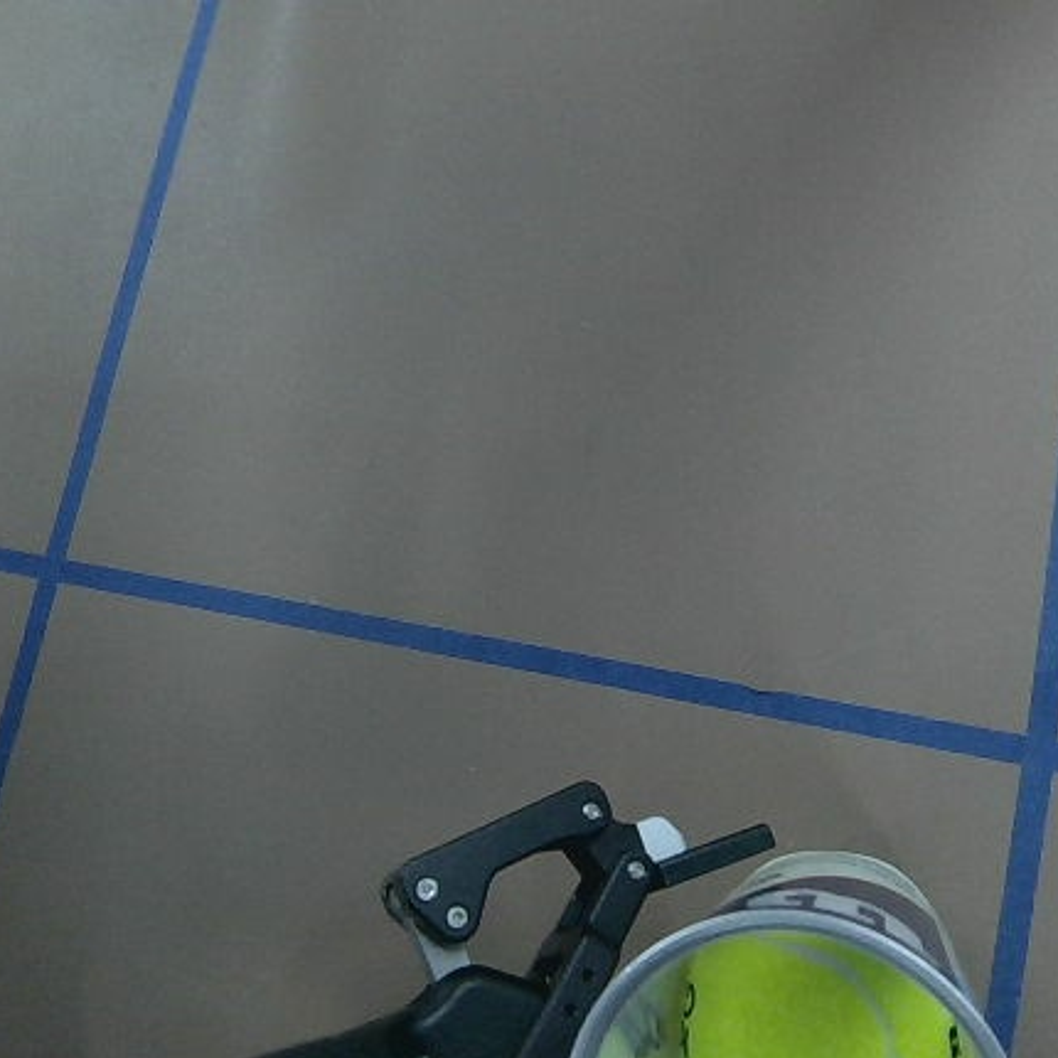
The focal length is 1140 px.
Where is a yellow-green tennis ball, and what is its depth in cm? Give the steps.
Pixel: (823, 1051)
Opposite edges: (685, 1056), (955, 1056)
Size in the image = 955 - 685 = 270 px
Real size ≈ 6.1 cm
Depth = focal length · real size / size in the image = 1140 · 6.1 / 270 = 25.8 cm
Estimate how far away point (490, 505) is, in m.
0.443
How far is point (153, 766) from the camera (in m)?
0.456
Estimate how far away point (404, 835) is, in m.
0.426
